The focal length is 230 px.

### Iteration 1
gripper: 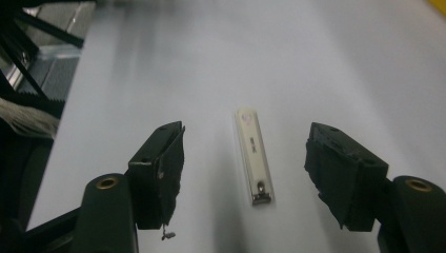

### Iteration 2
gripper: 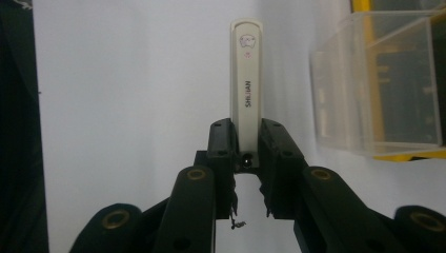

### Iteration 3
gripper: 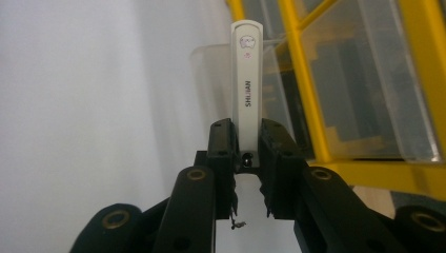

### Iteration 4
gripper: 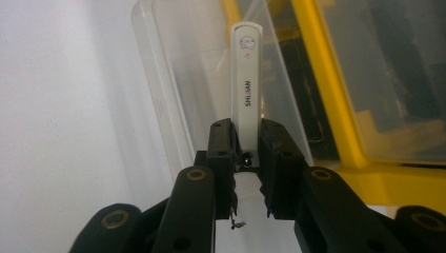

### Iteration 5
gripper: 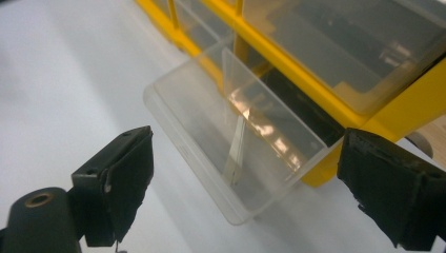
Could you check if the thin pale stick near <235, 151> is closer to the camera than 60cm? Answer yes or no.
Yes

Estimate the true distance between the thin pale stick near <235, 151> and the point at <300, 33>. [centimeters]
15

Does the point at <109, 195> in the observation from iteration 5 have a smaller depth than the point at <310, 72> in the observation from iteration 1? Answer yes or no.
Yes

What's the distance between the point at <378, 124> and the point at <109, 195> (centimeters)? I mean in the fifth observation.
13

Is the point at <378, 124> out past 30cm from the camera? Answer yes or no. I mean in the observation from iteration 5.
No

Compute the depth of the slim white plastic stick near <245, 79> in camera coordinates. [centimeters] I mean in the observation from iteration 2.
8

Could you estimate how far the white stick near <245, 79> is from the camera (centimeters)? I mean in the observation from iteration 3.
8

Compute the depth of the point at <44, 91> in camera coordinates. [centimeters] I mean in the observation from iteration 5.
29

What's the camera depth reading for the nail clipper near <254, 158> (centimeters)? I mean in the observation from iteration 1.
15

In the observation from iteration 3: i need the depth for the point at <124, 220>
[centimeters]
6

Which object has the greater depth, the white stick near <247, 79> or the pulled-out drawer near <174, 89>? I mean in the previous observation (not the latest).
pulled-out drawer

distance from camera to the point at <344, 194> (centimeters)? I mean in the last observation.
23

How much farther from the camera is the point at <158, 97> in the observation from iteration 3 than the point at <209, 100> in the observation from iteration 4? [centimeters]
5

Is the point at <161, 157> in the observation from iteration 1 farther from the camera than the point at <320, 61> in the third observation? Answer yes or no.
No

